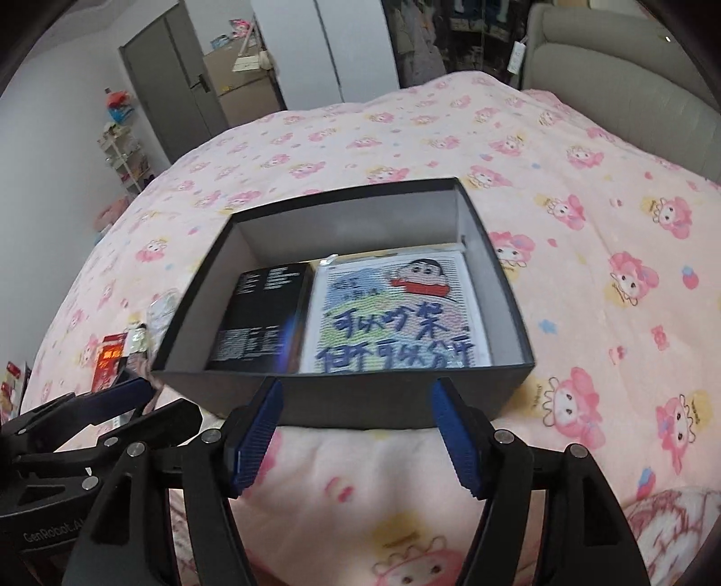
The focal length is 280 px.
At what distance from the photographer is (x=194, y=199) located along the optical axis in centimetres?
65.0

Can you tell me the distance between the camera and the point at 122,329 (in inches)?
15.51

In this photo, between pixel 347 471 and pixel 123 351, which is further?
pixel 123 351

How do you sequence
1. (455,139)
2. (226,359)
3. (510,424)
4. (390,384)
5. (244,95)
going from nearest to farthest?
(390,384) → (510,424) → (226,359) → (455,139) → (244,95)

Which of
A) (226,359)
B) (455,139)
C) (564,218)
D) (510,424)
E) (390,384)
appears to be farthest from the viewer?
(455,139)

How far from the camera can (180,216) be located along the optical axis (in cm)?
59.2

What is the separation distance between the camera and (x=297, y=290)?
309 millimetres

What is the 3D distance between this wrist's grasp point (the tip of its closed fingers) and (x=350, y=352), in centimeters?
12.4

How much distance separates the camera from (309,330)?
276 mm

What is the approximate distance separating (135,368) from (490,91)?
45.00 inches

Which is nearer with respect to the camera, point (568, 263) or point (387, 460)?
point (387, 460)

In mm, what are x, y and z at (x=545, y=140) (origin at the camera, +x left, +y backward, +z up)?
(-399, -409, 356)

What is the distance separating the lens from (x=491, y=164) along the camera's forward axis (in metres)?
0.451

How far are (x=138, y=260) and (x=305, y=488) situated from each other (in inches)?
23.11

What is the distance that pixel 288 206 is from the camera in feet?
1.083

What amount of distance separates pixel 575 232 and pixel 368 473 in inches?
15.94

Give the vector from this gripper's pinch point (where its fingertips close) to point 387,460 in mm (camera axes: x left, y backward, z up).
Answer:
(-24, -76, -89)

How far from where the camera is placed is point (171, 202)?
2.070 ft

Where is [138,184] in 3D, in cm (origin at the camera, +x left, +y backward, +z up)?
(192.9, -170.3, 109.1)

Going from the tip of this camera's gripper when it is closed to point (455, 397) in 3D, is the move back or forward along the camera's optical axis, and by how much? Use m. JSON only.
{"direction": "back", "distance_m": 0.031}

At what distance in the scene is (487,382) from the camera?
0.155 meters

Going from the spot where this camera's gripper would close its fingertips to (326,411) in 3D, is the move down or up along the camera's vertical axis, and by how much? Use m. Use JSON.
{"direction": "down", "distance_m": 0.042}

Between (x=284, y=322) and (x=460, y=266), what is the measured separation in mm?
198

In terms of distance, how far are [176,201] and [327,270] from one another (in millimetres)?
638

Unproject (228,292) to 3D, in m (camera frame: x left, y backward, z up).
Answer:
(0.162, -0.325, 0.020)

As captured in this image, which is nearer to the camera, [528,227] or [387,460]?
[387,460]

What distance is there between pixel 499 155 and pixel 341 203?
1.304 ft
